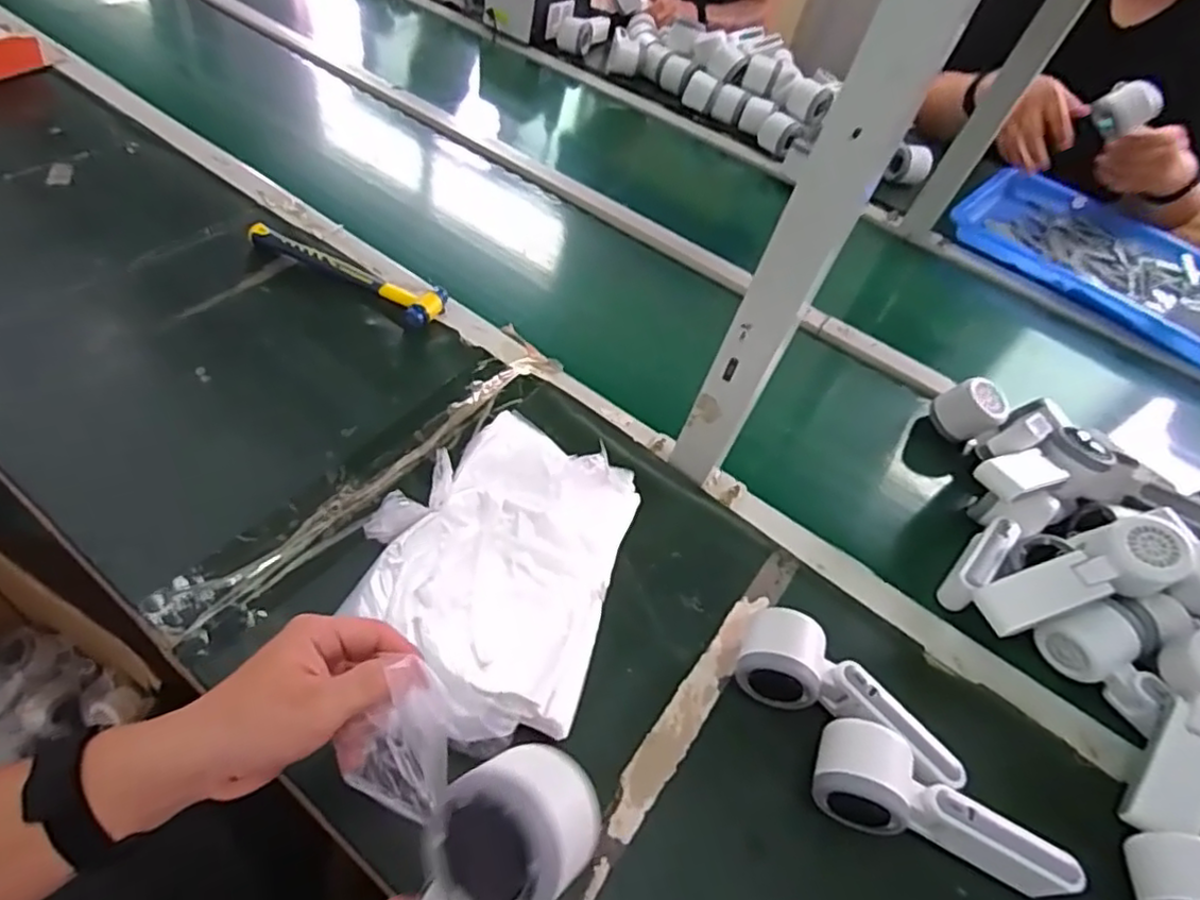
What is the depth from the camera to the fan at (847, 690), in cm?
50.3
